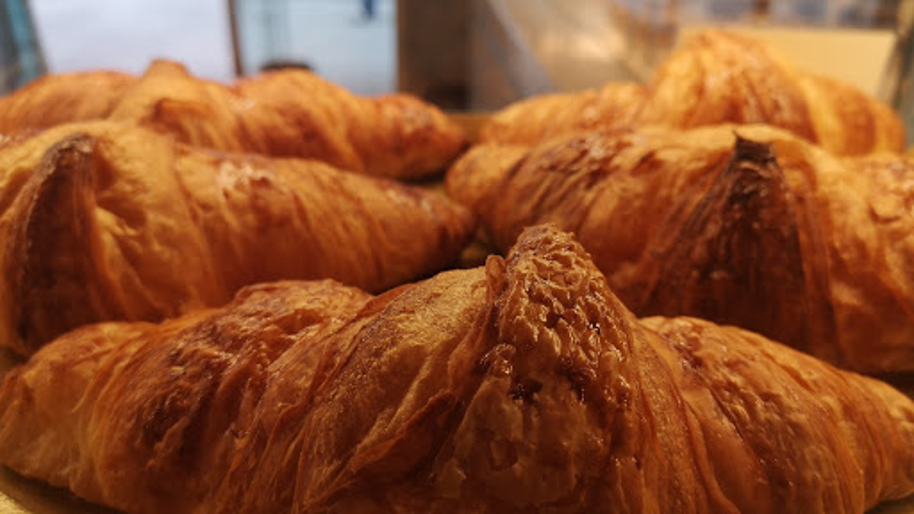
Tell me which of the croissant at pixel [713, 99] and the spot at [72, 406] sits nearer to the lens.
the spot at [72, 406]

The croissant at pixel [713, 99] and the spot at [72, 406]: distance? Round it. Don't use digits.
twenty-three centimetres

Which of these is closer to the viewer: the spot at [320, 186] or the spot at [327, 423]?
the spot at [327, 423]

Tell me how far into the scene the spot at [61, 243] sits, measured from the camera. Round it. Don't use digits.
twenty-eight centimetres

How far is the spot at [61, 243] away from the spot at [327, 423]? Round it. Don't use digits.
ten centimetres

